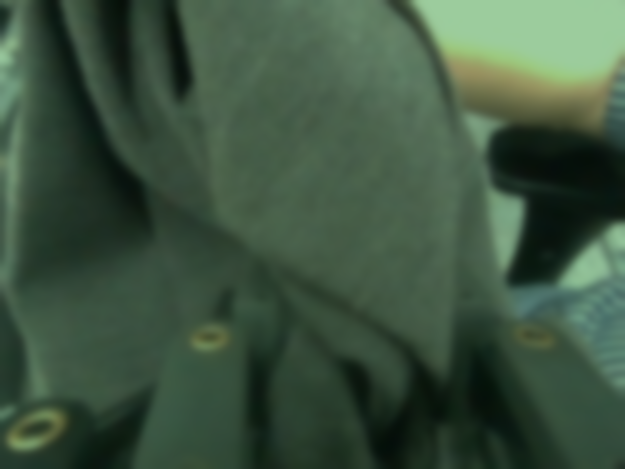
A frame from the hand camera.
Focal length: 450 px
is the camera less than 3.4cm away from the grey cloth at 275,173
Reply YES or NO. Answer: NO
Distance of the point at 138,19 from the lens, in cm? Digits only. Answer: 8.5
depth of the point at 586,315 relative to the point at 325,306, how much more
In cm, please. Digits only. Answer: 26.8
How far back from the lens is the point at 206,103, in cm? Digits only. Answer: 7.7
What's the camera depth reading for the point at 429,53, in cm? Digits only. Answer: 8.7
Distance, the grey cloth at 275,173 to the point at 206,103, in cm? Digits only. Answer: 1.7
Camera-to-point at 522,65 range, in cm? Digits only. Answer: 31.0
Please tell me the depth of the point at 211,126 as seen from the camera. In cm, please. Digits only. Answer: 7.8
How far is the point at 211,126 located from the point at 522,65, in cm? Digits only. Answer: 29.8
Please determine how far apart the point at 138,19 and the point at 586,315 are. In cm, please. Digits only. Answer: 37.4
